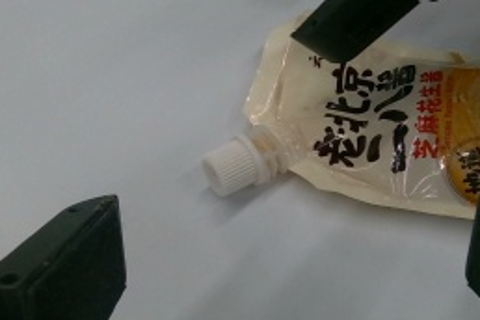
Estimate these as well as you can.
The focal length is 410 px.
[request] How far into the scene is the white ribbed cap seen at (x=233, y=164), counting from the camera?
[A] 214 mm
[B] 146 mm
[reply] [B] 146 mm
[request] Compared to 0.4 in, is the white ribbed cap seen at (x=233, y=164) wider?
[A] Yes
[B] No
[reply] [A] Yes
